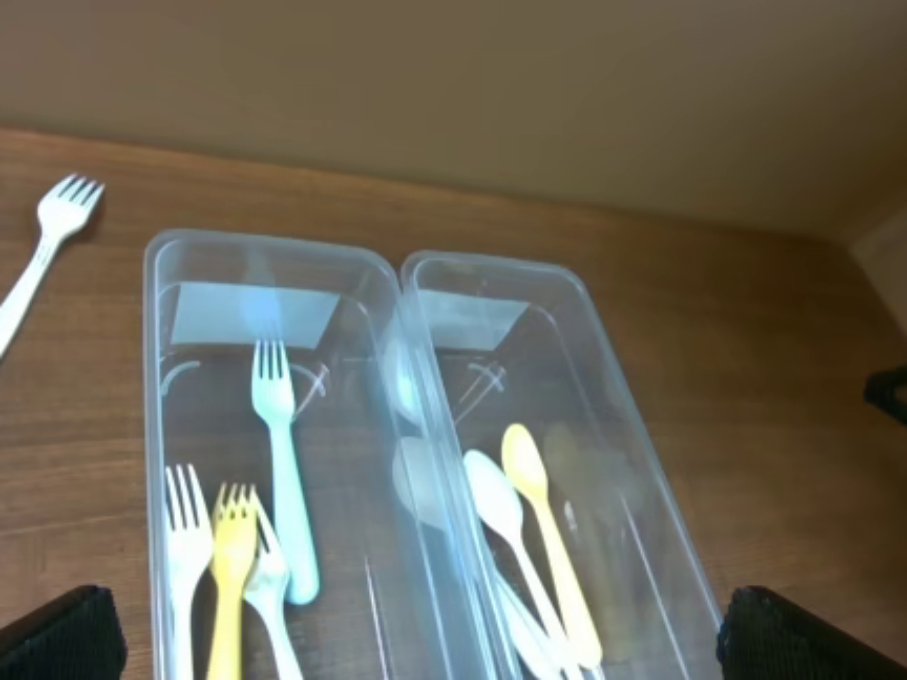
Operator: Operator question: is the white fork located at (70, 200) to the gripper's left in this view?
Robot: Yes
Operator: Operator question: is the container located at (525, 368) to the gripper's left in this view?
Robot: No
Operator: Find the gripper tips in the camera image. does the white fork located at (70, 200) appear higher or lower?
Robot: Higher
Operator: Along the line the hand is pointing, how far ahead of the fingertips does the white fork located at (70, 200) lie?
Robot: 14.4 in
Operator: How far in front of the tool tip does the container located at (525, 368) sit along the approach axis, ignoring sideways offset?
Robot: 14.9 in
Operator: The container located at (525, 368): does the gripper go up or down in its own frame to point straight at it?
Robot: Down
